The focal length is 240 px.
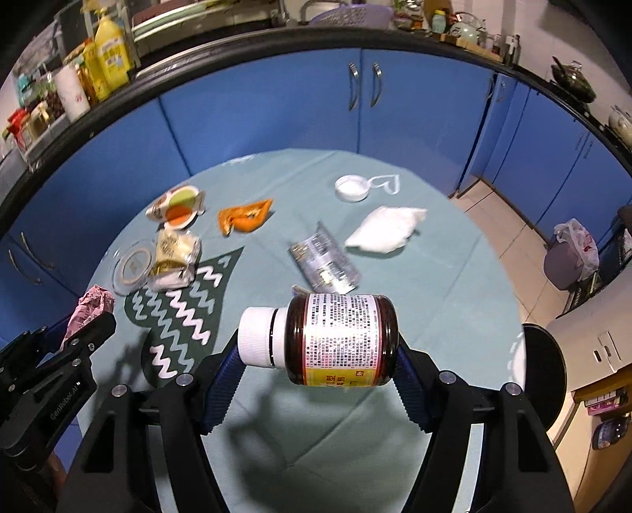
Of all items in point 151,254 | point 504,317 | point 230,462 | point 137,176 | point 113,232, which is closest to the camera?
point 230,462

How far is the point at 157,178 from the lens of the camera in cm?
31.7

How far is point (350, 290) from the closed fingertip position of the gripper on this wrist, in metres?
0.093

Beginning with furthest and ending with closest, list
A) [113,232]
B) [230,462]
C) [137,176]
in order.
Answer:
1. [113,232]
2. [137,176]
3. [230,462]

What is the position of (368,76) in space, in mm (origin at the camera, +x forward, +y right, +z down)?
(374, 107, -392)

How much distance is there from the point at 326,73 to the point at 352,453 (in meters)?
0.526

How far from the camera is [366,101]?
1.391 feet

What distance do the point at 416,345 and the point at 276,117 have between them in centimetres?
40.5

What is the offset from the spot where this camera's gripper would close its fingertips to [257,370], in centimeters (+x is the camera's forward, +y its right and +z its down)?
(5.3, -4.9, 4.7)

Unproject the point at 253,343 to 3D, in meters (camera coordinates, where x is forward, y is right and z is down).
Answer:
(0.094, -0.025, 0.030)

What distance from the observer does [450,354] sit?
0.580 ft

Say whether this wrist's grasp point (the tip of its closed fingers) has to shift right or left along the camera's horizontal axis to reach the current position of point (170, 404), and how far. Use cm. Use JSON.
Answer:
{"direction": "left", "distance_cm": 4.7}

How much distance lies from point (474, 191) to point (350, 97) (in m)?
1.147

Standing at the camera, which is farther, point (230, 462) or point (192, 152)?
point (192, 152)

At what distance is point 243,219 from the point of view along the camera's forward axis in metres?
0.258

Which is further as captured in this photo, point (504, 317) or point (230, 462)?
point (504, 317)

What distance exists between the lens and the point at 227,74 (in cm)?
25.7

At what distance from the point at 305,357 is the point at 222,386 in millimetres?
34

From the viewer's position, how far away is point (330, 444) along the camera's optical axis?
0.147 m

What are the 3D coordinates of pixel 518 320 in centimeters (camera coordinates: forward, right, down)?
(18.3, 21.1, 5.4)

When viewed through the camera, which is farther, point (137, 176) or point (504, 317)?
point (137, 176)

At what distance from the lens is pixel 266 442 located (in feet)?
0.489

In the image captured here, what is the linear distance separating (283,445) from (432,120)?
81.7cm

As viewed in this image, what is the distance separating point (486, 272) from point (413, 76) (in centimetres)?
51.2

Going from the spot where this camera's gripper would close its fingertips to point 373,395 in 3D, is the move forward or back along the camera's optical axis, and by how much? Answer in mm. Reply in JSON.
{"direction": "forward", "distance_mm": 36}

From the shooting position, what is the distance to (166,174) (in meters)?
0.323

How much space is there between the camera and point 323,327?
0.298ft
